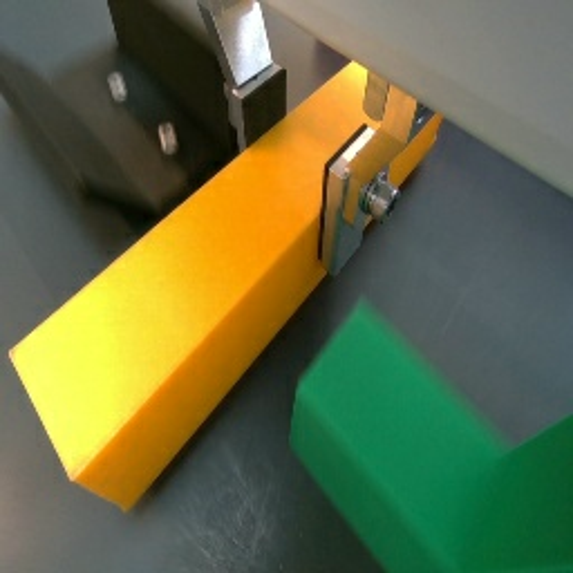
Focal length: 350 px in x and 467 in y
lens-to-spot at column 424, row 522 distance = 3.3in
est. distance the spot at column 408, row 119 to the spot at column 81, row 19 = 10.7in
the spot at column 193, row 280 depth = 4.2in
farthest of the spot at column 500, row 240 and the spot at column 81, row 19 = the spot at column 81, row 19
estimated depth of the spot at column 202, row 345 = 3.9in
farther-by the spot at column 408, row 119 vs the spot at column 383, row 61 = 1.3in
